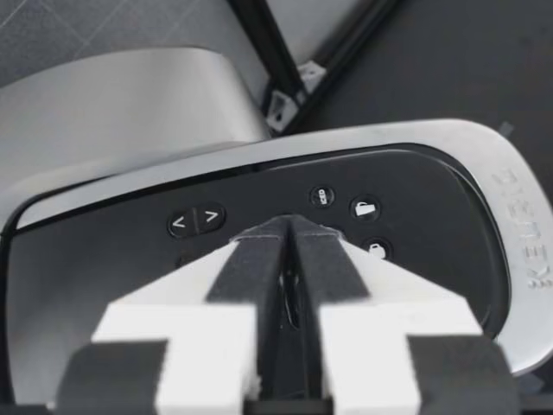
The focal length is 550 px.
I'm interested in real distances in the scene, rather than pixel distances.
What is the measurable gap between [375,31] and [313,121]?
10.8 centimetres

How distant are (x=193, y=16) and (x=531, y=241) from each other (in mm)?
264

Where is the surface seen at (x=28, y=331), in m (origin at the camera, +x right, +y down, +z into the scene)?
(-0.093, 0.045, 0.193)

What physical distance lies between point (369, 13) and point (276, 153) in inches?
14.90

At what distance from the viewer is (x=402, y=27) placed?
1.740 feet

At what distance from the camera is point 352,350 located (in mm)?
60

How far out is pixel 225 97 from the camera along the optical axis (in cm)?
24.1

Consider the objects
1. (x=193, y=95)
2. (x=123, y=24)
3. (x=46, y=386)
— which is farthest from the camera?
(x=123, y=24)

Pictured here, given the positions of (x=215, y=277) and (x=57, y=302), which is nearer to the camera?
(x=215, y=277)

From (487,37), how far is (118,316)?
0.509 metres

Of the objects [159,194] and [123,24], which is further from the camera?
[123,24]

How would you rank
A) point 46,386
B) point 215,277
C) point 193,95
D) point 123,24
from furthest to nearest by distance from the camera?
point 123,24 → point 193,95 → point 46,386 → point 215,277

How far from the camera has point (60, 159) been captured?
0.725 feet

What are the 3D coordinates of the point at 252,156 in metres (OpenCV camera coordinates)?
(-0.015, -0.018, 0.203)

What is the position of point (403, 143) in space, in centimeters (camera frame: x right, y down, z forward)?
(3.9, -2.2, 20.0)

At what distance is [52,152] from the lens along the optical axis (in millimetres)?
224

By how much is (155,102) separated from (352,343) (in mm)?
197

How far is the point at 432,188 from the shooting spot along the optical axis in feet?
0.630

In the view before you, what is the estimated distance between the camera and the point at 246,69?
1.458 feet

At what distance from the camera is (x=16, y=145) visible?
0.228m

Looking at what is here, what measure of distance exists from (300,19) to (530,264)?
1.084 ft

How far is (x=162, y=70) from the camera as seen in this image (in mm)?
243

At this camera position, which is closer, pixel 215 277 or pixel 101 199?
pixel 215 277
